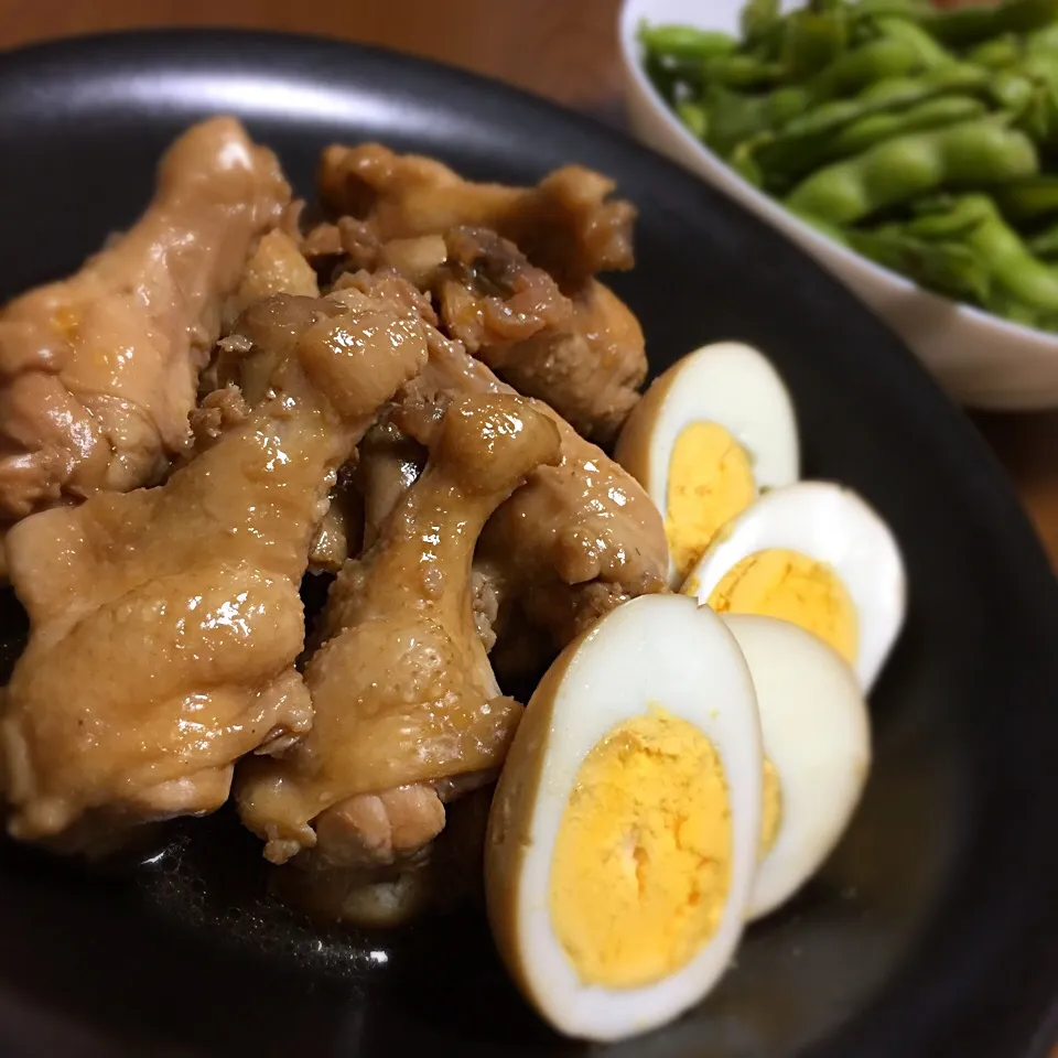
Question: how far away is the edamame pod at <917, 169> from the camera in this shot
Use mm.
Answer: 316 mm

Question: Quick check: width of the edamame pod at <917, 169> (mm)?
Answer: 12 mm

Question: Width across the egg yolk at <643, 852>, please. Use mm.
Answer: 22 mm

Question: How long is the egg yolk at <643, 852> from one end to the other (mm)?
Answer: 35 mm

